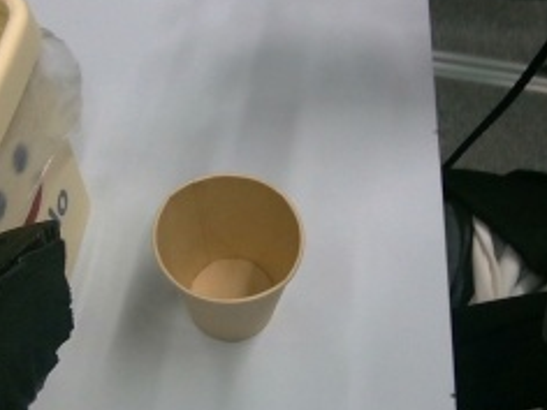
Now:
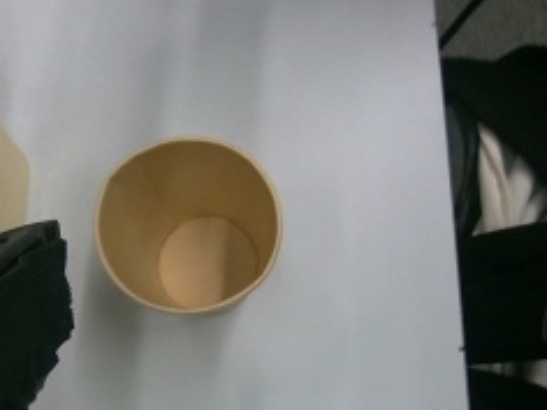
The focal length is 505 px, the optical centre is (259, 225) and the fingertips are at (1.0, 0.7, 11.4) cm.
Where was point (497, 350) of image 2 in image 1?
[487, 406]
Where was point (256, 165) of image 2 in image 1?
[287, 200]
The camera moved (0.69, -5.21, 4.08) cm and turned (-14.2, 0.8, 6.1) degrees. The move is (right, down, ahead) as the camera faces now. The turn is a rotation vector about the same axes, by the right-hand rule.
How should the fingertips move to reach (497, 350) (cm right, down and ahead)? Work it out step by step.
Same point in image 1: (487, 406)
Lens distortion: small
With the camera's turn undone = (487, 406) rotated by (14.2, -0.8, -6.1) degrees = (478, 250)
Parallax in y = 250 - 350 = -100 px
Pixels from centre = 250 - 225 = 25 px
Depth = (focal length * move down - pixels from centre * move ahead) / parallax = (505 * (-5.21) - 25 * 4.08) / (-100) = (-2631.05 - 102) / (-100) = -2733.05 / (-100) = 27.3 cm
Right of the camera = (x - centre x) * depth / focal length = (497 - 259) * 27.3 / 505 = 12.9 cm
Down from the camera = (y - centre y) * depth / focal length = (350 - 225) * 27.3 / 505 = 6.8 cm
Offset = (right, down, depth) - fingertips = (12.9, 6.8, 27.3) - (1.0, 0.7, 11.4) = (11.9, 6.1, 15.9) cm
Would the fingertips close on that exact spot? no
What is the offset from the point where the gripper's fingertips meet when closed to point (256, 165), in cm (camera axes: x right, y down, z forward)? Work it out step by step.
Same point in image 1: (287, 200)
Lens distortion: small
With the camera's turn undone = (287, 200) rotated by (14.2, -0.8, -6.1) degrees = (271, 68)
Parallax in y = 68 - 165 = -97 px
Pixels from centre = 68 - 225 = -157 px
Depth = (focal length * move down - pixels from centre * move ahead) / parallax = (505 * (-5.21) - (-157) * 4.08) / (-97) = (-2631.05 - (-640.56)) / (-97) = -1990.49 / (-97) = 20.5 cm
Right of the camera = (x - centre x) * depth / focal length = (256 - 259) * 20.5 / 505 = -0.1 cm
Down from the camera = (y - centre y) * depth / focal length = (165 - 225) * 20.5 / 505 = -2.4 cm
Offset = (right, down, depth) - fingertips = (-0.1, -2.4, 20.5) - (1.0, 0.7, 11.4) = (-1.1, -3.1, 9.1) cm
Would the fingertips close on that exact spot? no
